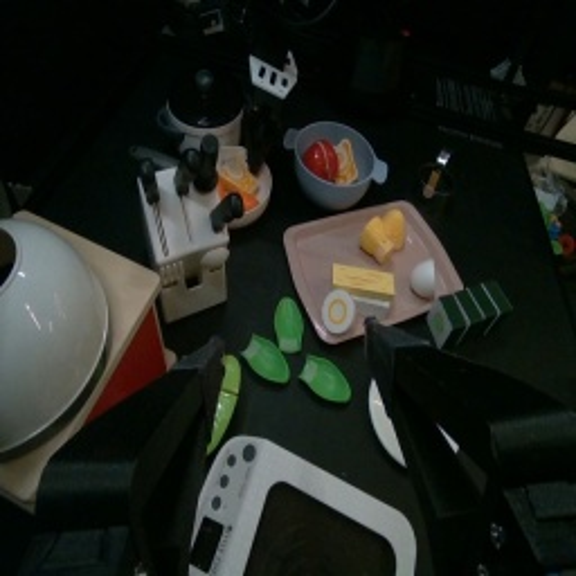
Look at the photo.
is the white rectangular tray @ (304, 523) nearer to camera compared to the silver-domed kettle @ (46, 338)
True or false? false
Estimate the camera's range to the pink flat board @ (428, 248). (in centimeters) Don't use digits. fifty-two centimetres
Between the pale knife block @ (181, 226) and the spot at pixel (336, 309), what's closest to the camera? the pale knife block @ (181, 226)
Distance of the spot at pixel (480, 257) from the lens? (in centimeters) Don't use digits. fifty-three centimetres
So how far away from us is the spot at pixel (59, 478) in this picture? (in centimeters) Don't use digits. seven centimetres
